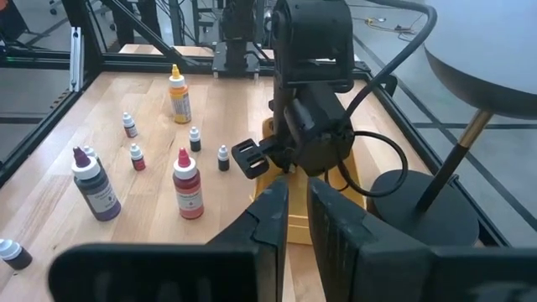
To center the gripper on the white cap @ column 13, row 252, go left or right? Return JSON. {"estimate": "left"}
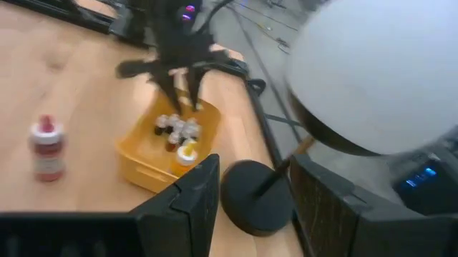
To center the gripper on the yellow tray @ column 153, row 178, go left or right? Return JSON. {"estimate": "left"}
